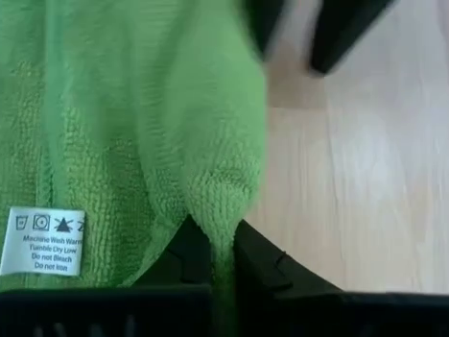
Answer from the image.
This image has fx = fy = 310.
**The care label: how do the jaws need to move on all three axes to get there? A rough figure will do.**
59 mm to the left, 2 mm down, 6 mm back.

